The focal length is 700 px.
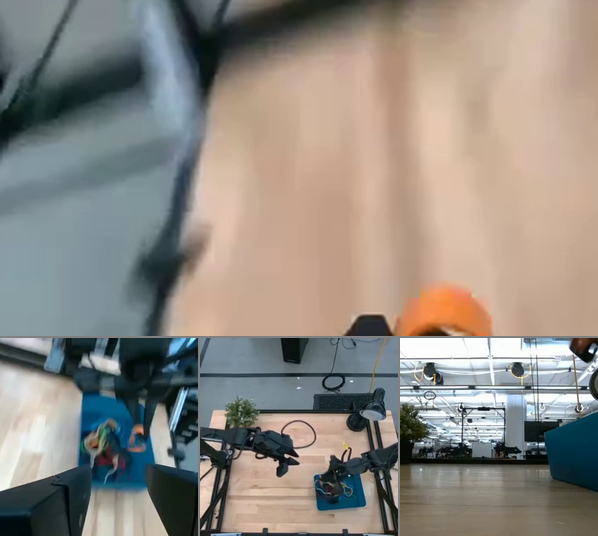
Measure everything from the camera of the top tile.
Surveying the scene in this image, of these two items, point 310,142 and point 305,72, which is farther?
point 305,72

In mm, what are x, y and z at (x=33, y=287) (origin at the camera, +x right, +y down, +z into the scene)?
(-758, 344, 1973)

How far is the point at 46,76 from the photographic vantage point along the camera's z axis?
0.762m

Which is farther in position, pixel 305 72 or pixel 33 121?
pixel 33 121

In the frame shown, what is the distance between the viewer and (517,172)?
0.425 metres

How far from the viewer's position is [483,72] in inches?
19.87

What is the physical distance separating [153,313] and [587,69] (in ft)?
1.110

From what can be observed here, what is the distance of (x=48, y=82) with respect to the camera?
751 mm

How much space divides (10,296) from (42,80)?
4.692ft

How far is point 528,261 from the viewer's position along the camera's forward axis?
376mm

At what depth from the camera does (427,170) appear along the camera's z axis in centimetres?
46.0

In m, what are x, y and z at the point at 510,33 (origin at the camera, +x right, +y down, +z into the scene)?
(0.159, -0.100, 0.522)

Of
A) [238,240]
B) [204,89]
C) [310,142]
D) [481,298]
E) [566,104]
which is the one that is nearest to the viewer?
[481,298]

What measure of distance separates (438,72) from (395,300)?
20.5 cm

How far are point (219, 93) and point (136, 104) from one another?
100mm

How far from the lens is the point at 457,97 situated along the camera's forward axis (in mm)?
497

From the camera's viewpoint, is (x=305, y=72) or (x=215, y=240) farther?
(x=305, y=72)

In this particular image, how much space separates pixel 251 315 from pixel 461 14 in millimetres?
299

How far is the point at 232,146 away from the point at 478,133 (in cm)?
20.7

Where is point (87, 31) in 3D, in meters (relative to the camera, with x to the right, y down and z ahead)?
(-0.910, -0.583, 3.055)

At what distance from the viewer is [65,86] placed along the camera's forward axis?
73.3cm

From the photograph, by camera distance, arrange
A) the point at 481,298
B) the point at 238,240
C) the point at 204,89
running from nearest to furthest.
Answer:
the point at 481,298 < the point at 238,240 < the point at 204,89

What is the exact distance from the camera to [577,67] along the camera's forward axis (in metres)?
0.467
